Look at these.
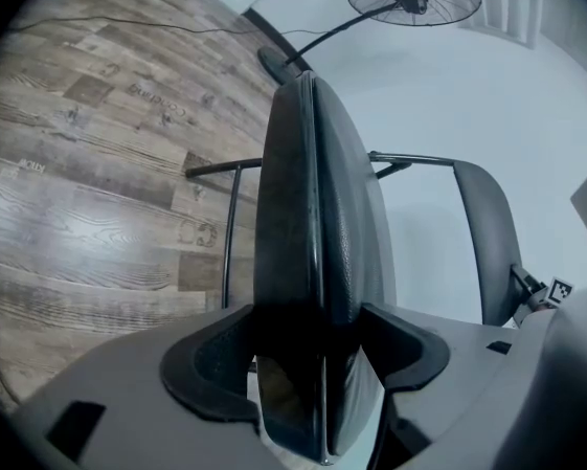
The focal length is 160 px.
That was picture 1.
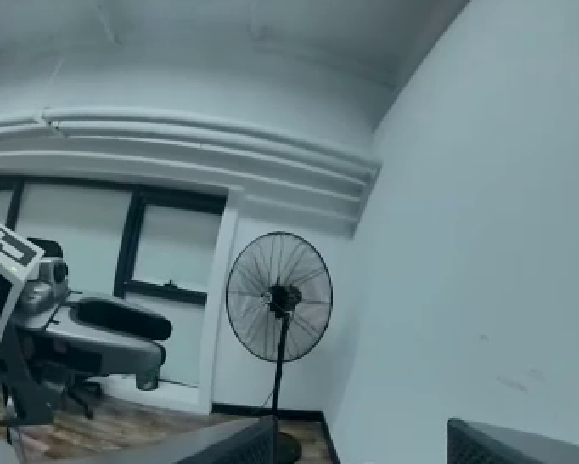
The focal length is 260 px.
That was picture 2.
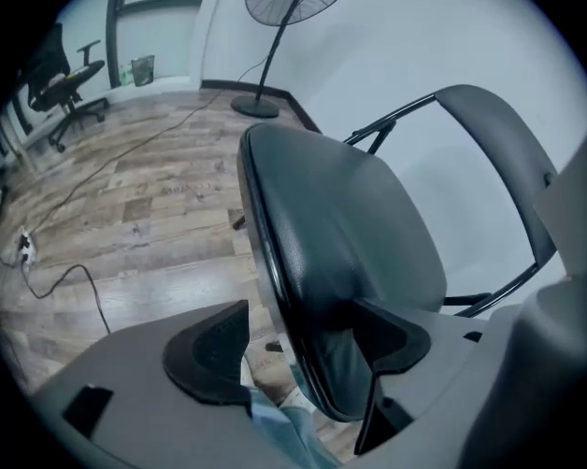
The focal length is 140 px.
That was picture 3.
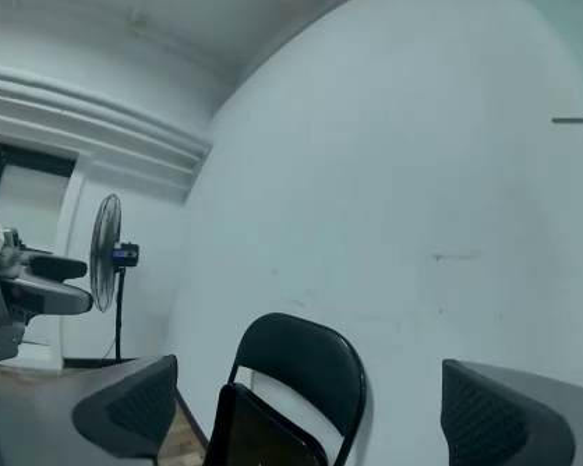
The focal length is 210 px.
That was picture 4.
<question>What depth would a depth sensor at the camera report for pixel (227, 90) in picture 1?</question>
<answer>approximately 20.1 inches</answer>
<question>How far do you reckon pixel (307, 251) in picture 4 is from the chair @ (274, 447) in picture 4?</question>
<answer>approximately 21.1 inches</answer>
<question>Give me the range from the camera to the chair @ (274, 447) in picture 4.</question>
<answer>approximately 14.3 inches</answer>
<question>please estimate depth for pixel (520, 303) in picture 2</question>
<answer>approximately 14.7 inches</answer>
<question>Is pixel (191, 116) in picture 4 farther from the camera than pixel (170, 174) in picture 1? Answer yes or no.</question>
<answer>yes</answer>
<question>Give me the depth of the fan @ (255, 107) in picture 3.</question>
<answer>approximately 34.7 inches</answer>
